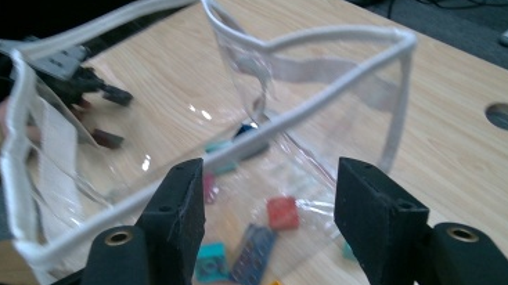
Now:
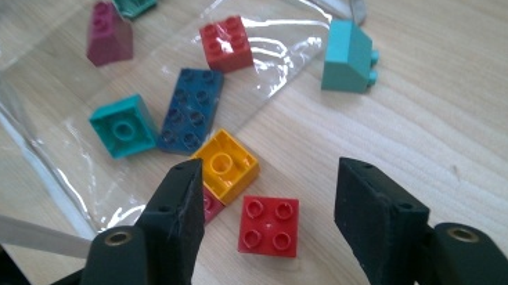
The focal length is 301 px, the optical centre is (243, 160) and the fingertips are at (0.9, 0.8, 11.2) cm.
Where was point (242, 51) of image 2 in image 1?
[292, 218]
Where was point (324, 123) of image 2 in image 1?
[342, 284]
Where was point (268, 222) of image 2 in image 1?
out of view
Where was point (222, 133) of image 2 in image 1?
[276, 283]
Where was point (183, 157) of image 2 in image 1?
out of view
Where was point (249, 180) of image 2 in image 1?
out of view
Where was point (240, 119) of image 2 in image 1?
[285, 268]
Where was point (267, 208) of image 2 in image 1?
out of view
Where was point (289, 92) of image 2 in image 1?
[320, 254]
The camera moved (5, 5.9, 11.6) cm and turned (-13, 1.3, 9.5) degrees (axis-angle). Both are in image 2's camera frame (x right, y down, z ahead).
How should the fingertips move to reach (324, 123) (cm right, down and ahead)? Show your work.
In image 1: (342, 284)
Lens distortion: small
Without the rotation = (342, 284) rotated by (13, -1.3, -9.5) degrees = (341, 194)
Shift in y = 194 - 123 = 71 px
Pixels from centre = 194 - 160 = 34 px
Depth = (focal length · move down - pixels from centre · move ahead) / shift = (301 · 5.9 - 34 · 11.6) / 71 = (1775.9 - 394.4) / 71 = 1381.5 / 71 = 19.5 cm
Right of the camera = (x - centre x) · depth / focal length = (324 - 243) · 19.5 / 301 = 5.2 cm
Down from the camera = (y - centre y) · depth / focal length = (123 - 160) · 19.5 / 301 = -2.4 cm
From the fingertips = (right, down, depth) - fingertips = (5.2, -2.4, 19.5) - (0.9, 0.8, 11.2) = (4.3, -3.2, 8.3) cm
Between the fingers? no
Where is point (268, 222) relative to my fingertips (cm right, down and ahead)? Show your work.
In image 1: out of view, so can't triangulate
Depth ≈ 16.4 cm
Right of the camera = (x - centre x) · depth / focal length = (268 - 243) · 16.4 / 301 = 1.4 cm
Down from the camera = (y - centre y) · depth / focal length = (222 - 160) · 16.4 / 301 = 3.4 cm
From the fingertips = (right, down, depth) - fingertips = (1.4, 3.4, 16.4) - (0.9, 0.8, 11.2) = (0.5, 2.6, 5.2) cm
Between the fingers? no
